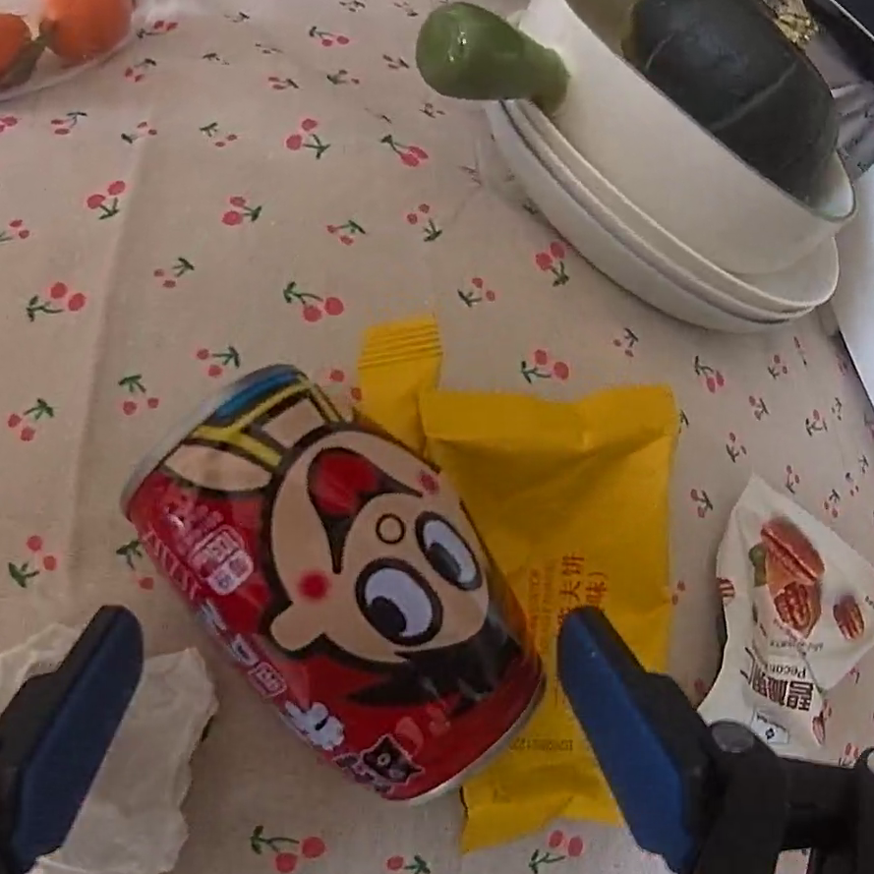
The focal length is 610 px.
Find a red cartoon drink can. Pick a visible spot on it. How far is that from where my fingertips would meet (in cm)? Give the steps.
Where the fingertips would meet: at (345, 614), depth ≈ 13.1 cm
Red cartoon drink can: at (326, 554), depth ≈ 10.4 cm
Forward = object depth - fingertip depth = 10.4 - 13.1 = -2.7 cm
Right of the fingertips ≈ -0.3 cm
Down from the fingertips ≈ -1.8 cm
Total distance = √(forward² + right² + down²) = √((-2.7)² + (-0.3)² + (-1.8)²) = 3.3 cm
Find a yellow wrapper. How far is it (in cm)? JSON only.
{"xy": [561, 489], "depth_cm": 14.7}
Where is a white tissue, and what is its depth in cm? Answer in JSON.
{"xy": [130, 830], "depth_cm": 10.3}
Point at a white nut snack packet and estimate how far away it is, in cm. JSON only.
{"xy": [807, 604], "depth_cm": 15.8}
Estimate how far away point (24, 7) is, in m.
0.198
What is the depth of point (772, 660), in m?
0.157
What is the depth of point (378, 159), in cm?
19.9
